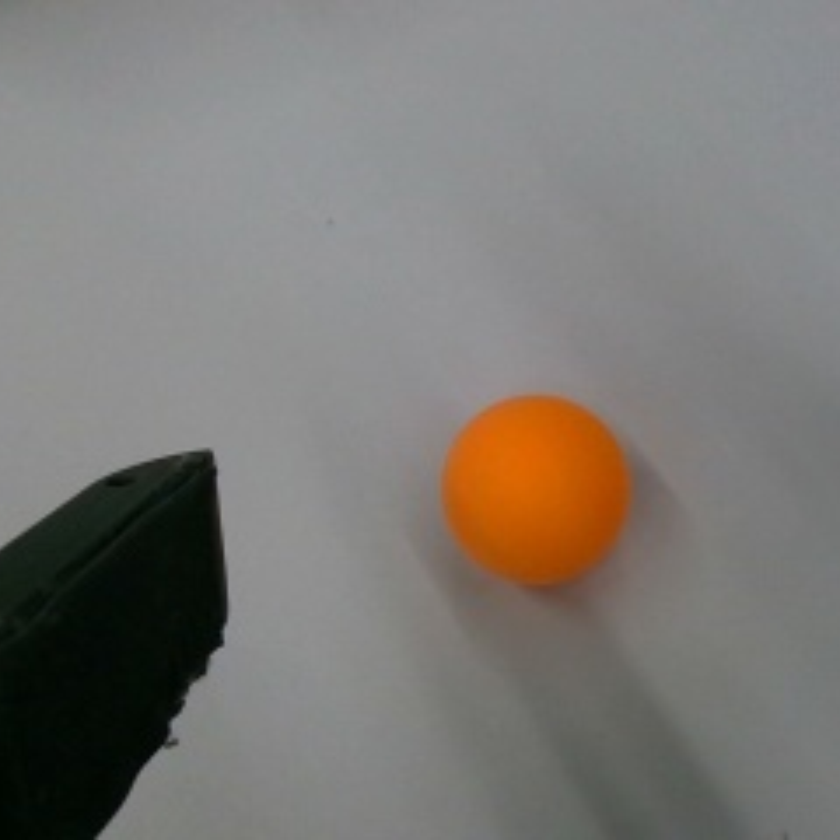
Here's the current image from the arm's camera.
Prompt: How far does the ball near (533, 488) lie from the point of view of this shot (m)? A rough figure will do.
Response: 0.15 metres

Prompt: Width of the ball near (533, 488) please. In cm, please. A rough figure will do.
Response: 4 centimetres

